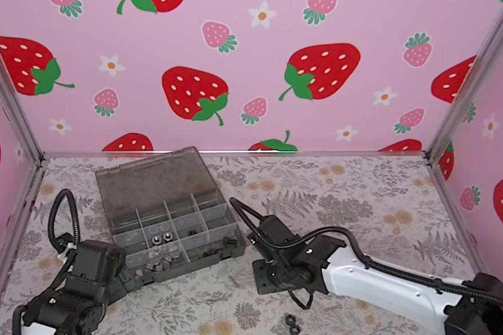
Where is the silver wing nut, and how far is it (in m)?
(155, 267), 0.982 m
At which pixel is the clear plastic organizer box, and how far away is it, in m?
(171, 216), 1.022 m
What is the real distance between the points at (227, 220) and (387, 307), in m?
0.565
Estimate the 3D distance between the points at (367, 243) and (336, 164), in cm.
27.0
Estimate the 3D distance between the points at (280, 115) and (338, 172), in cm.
23.3
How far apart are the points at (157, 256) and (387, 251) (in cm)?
56.1
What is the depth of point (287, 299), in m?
0.950
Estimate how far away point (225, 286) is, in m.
0.968
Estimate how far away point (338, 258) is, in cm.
60.7
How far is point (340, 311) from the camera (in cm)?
93.0
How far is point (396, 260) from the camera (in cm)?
100.9
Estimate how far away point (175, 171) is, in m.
1.198
